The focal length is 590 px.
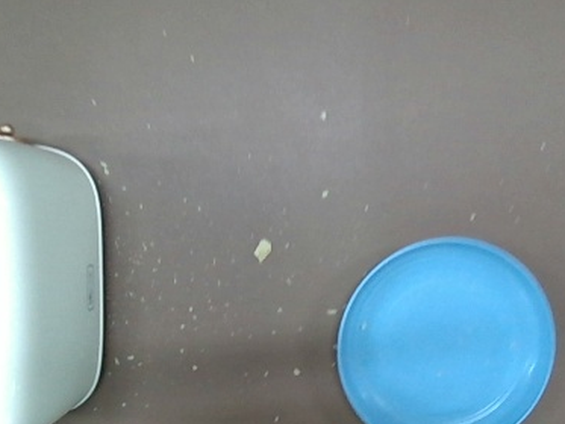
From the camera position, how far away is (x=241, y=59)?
53.4cm

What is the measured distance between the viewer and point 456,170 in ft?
1.735

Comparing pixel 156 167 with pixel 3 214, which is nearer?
pixel 3 214

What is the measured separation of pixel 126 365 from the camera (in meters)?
0.535

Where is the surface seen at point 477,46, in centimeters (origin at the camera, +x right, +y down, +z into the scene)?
(17.6, -14.9, 52.8)

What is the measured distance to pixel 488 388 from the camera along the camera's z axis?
52.2cm

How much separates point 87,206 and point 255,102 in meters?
0.168

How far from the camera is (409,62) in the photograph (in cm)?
53.0

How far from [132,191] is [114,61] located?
11.3 centimetres

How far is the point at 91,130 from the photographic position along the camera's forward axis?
53.6cm

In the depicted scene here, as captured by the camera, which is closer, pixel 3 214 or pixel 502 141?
pixel 3 214

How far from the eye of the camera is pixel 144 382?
534 mm

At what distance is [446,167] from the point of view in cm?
52.9

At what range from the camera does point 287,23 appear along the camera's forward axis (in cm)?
53.3

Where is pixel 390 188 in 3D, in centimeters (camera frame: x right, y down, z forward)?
(9.8, -2.1, 53.0)

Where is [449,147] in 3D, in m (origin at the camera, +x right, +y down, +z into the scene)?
(0.152, -0.058, 0.529)

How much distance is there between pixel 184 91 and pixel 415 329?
0.972ft

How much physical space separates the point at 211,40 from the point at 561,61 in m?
0.314

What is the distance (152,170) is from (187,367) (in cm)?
17.9

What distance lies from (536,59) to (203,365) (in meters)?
0.411
